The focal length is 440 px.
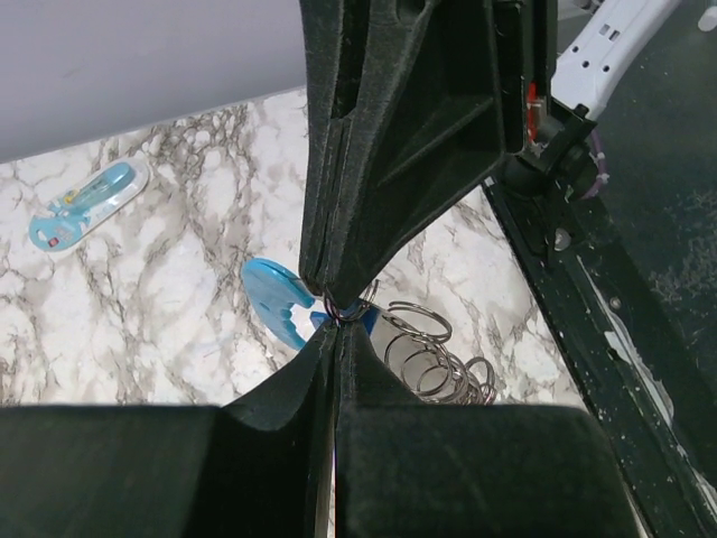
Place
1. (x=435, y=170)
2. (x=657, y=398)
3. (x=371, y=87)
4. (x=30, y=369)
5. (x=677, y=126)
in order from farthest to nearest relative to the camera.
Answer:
(x=677, y=126) → (x=30, y=369) → (x=657, y=398) → (x=435, y=170) → (x=371, y=87)

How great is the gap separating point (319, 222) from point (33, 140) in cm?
71.1

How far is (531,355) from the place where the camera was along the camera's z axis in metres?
0.48

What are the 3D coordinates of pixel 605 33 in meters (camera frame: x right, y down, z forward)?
(0.214, -0.213, 0.383)

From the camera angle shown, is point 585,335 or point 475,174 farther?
point 585,335

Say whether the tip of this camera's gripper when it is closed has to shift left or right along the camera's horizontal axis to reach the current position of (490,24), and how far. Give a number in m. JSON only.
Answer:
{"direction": "right", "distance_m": 0.043}

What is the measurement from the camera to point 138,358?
19.59 inches

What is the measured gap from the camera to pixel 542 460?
0.102 feet

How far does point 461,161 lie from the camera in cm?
15.1

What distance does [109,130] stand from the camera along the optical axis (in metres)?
0.65

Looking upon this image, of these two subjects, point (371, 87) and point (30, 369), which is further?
point (30, 369)

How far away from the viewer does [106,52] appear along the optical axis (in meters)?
0.56

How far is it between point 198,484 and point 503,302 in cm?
51.0

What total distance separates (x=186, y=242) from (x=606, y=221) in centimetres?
52.8

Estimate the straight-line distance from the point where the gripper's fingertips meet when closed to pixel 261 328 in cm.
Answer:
37.5

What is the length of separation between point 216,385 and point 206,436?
48.6cm

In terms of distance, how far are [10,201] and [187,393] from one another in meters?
0.38

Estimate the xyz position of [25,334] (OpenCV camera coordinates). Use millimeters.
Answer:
(-398, 70, 513)

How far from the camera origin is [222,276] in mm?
534

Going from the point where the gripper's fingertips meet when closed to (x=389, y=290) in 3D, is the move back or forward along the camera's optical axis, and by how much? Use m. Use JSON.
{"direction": "forward", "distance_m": 0.370}

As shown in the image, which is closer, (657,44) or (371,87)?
(371,87)

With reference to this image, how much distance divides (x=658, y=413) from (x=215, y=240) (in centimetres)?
53.9

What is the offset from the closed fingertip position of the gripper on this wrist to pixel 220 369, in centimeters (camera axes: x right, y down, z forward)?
(-15.2, 8.7, 34.0)

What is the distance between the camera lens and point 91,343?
506 millimetres

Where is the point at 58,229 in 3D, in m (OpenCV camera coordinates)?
(-0.396, -0.060, 0.566)

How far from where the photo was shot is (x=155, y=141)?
61.9cm

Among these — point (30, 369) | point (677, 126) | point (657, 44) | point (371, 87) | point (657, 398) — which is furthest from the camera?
point (657, 44)
